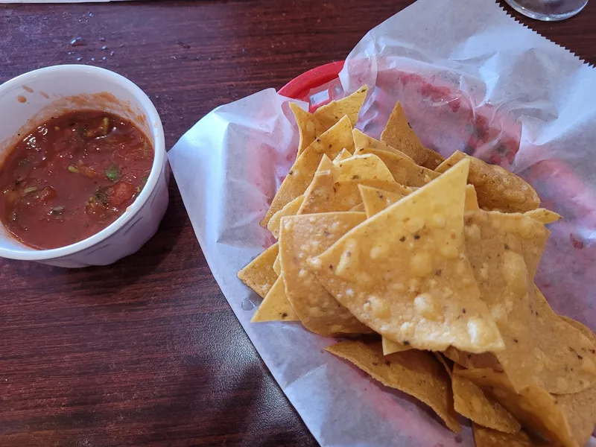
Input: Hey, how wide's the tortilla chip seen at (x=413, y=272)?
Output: My estimate is 6.1 cm.
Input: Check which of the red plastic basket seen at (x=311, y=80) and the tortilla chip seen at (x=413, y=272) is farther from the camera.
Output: It's the red plastic basket.
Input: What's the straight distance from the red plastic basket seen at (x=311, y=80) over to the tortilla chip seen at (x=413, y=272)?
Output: That's roughly 12.4 cm.
